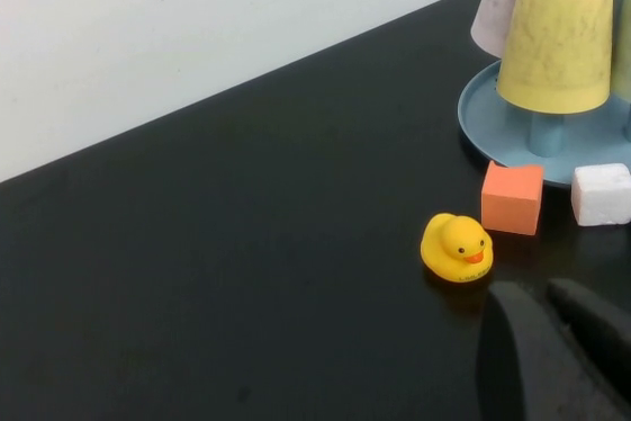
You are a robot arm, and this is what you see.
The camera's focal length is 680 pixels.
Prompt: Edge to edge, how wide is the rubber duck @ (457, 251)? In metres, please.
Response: 0.046 metres

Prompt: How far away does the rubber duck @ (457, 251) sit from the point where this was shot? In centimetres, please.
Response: 44.2 centimetres

